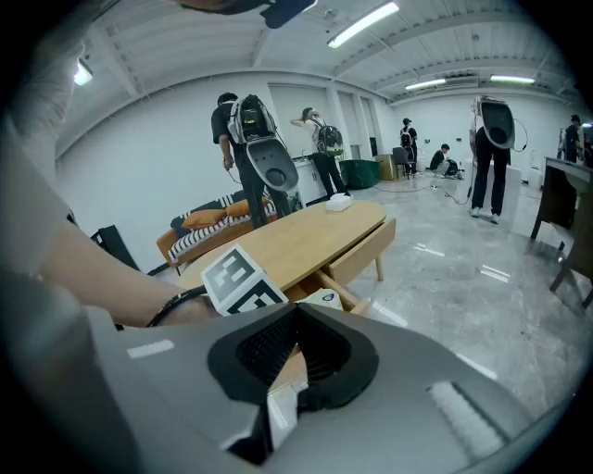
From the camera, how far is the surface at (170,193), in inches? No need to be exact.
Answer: 62 in.
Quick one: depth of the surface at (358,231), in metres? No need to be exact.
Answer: 0.45 m.
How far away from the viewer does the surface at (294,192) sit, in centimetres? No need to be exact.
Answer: 227 cm.
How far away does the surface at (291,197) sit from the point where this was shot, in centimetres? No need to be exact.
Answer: 229 cm.
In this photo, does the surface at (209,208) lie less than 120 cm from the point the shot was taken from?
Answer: Nope.
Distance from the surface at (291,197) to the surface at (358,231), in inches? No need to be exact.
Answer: 77 in.
